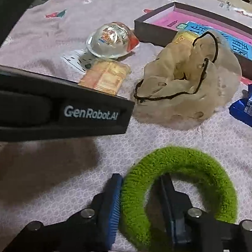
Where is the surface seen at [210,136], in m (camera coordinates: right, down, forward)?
(0.074, 0.009, 0.145)

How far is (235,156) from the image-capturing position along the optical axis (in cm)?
13.1

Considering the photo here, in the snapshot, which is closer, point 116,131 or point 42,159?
point 116,131

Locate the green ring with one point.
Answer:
(181,191)

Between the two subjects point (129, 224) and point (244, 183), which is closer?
point (129, 224)

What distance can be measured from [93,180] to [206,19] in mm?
474

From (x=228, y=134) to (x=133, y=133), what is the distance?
0.089 meters

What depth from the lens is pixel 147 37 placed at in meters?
0.285

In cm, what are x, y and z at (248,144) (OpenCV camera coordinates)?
(11.4, 1.6, 13.9)

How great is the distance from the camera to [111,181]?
0.355 ft

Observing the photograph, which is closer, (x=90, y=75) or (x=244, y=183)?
(x=244, y=183)

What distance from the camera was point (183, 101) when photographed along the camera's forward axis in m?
0.138

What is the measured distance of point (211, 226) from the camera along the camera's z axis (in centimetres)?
6.2

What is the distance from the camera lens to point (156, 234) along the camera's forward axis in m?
0.087

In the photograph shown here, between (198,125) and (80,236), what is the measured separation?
0.437 feet

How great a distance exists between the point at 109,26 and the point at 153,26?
0.335ft

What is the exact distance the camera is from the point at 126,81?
19.9 cm

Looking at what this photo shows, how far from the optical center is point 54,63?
0.727 feet
